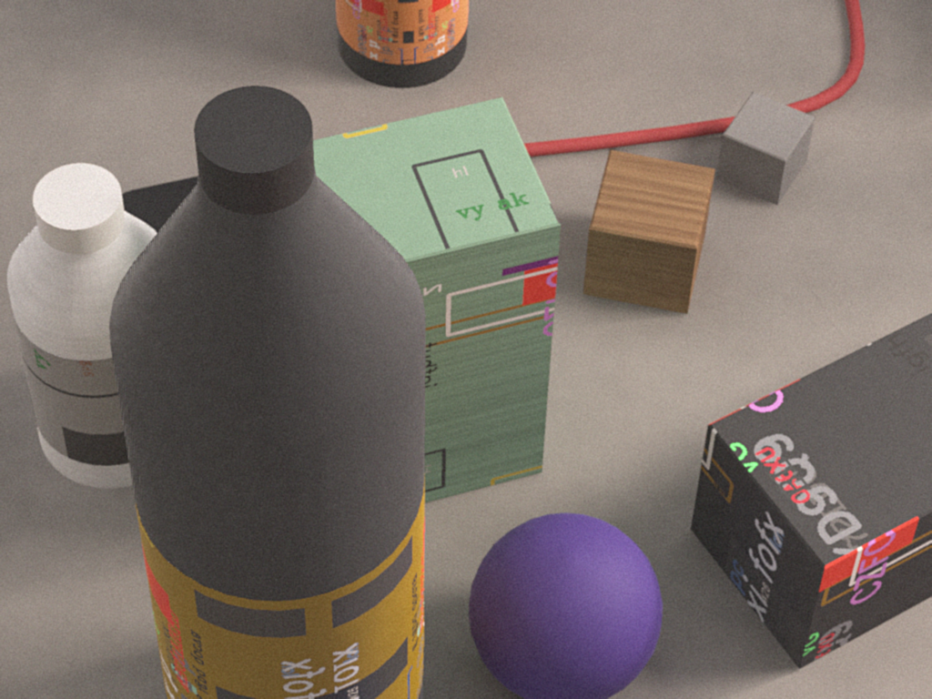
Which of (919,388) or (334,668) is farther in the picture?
(919,388)

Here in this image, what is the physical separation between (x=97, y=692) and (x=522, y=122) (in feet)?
1.04

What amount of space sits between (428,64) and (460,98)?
0.02 metres

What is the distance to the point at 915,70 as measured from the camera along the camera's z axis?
1065 millimetres

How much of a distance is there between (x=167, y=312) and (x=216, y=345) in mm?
17

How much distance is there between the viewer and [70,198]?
83.4 centimetres

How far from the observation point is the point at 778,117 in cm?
100.8

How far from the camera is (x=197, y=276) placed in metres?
0.64

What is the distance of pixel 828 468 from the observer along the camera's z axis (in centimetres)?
85.2

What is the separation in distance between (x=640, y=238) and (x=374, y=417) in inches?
12.11

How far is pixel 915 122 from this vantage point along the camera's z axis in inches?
41.20

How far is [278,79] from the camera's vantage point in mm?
1055

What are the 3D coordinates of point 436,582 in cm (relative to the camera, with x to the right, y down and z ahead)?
(-1.1, 8.6, 90.2)

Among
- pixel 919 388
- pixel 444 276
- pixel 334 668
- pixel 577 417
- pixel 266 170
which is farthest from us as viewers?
pixel 577 417

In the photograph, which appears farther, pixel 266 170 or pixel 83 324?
pixel 83 324

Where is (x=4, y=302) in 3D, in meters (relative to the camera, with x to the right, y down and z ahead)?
(-0.185, -0.019, 0.978)

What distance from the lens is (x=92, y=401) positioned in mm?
881
